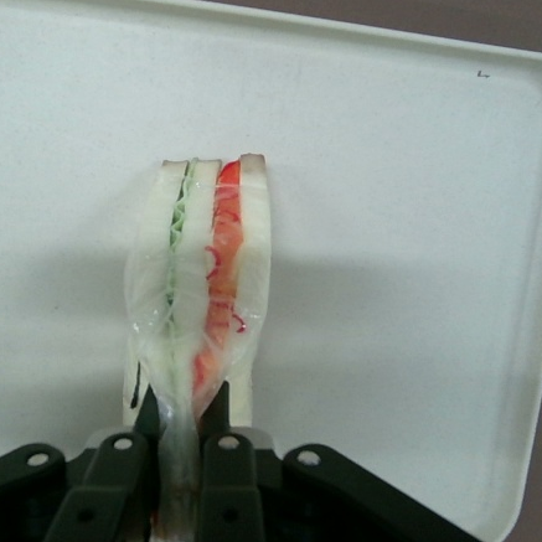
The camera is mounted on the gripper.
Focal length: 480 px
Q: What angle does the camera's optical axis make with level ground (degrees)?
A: 75
